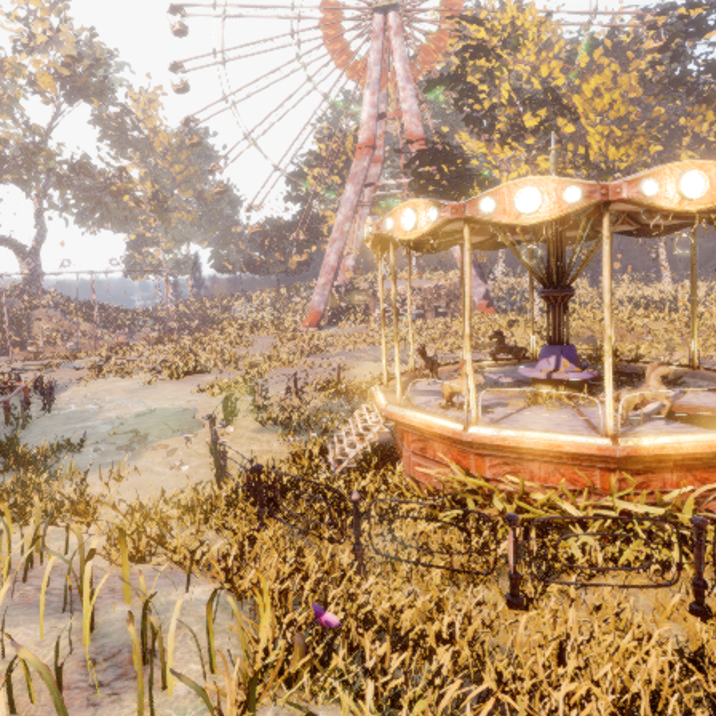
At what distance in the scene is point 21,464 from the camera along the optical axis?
11.0 metres

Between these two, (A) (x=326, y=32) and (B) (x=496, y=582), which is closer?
(B) (x=496, y=582)

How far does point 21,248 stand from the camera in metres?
46.3

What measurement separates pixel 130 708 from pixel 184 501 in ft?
17.9

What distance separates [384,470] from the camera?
10988 mm

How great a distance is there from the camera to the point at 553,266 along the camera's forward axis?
34.6ft

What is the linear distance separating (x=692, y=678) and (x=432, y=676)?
8.58ft

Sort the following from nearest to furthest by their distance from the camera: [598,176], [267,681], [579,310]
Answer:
[267,681]
[598,176]
[579,310]

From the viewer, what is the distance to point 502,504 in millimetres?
8229

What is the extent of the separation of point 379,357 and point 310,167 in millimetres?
34924

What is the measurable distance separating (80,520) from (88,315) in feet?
140

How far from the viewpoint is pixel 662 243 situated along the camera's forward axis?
203 feet

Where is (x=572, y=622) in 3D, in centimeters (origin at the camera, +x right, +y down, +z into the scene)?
(257, 318, 672)

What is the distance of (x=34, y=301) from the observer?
44.0 metres

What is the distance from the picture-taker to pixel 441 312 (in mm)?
49179

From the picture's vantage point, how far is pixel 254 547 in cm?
817

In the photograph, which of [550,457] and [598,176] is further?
[598,176]

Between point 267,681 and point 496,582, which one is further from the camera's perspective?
point 496,582

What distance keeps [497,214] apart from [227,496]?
637cm

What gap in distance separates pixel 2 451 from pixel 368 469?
947cm

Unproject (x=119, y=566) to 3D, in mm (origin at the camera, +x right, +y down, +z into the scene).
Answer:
(-3638, 3132, 7680)

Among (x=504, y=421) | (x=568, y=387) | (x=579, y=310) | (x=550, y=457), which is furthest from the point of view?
(x=579, y=310)

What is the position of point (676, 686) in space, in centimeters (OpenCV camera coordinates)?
(276, 285, 498)
